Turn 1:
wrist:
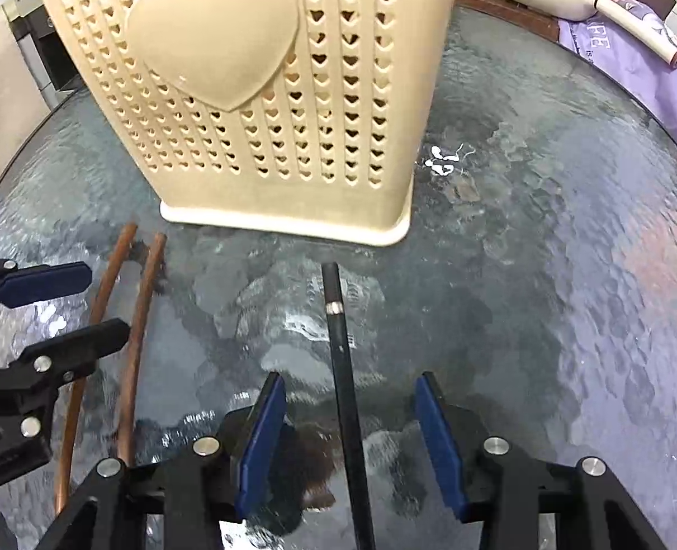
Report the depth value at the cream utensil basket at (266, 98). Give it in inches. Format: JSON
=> {"value_in": 4}
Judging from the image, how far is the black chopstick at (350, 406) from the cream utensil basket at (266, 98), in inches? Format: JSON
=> {"value_in": 4}
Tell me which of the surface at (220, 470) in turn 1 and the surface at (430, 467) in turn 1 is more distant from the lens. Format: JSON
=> {"value": "surface at (430, 467) in turn 1"}
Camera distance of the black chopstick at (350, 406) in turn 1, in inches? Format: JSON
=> {"value_in": 5}
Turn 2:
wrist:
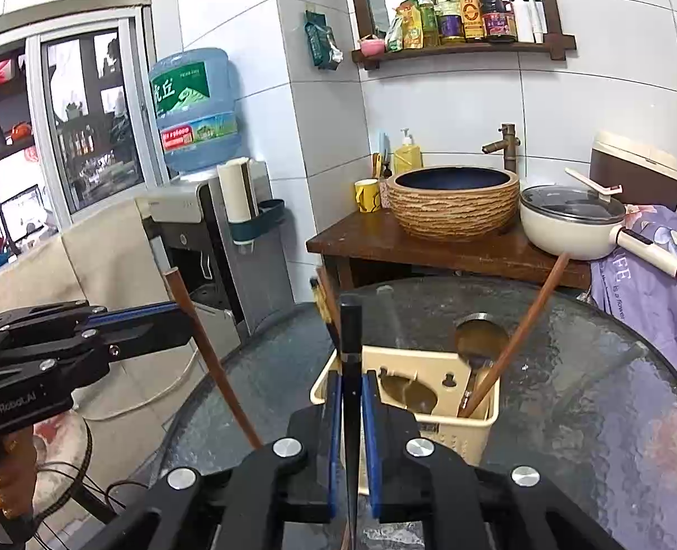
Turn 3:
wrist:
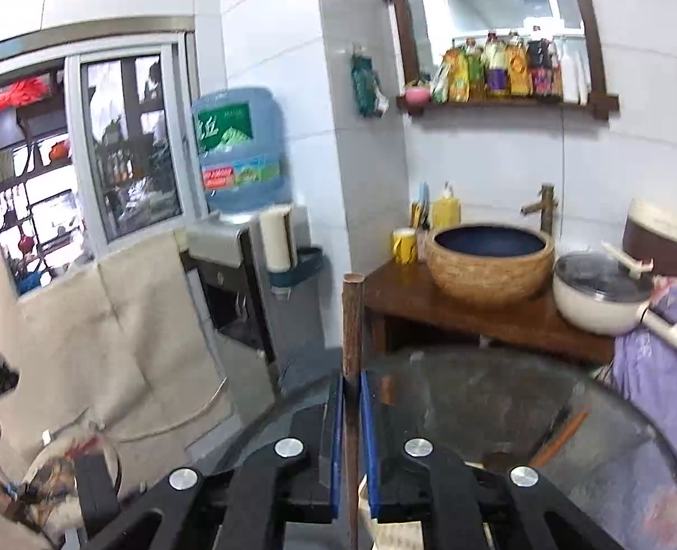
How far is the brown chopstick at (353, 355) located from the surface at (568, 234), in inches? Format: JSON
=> {"value_in": 46}
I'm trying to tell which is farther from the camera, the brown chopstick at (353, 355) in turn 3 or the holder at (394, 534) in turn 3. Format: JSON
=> {"value": "holder"}
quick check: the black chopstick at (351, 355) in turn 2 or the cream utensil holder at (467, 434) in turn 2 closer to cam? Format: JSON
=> {"value": "black chopstick"}
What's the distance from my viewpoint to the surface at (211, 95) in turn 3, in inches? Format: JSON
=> {"value_in": 34}
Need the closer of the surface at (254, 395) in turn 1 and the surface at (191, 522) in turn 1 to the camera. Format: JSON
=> {"value": "surface at (191, 522) in turn 1"}
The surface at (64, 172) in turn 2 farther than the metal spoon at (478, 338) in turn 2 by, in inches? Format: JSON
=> {"value_in": 23}
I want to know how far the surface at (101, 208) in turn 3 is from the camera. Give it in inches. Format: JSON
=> {"value_in": 37}
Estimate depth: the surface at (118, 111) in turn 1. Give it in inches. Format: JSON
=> {"value_in": 4}
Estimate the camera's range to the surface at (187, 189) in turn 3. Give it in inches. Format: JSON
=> {"value_in": 46}
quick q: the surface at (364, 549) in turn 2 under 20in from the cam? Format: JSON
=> {"value": true}
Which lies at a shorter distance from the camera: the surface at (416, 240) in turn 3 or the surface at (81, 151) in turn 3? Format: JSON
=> {"value": "surface at (81, 151) in turn 3"}
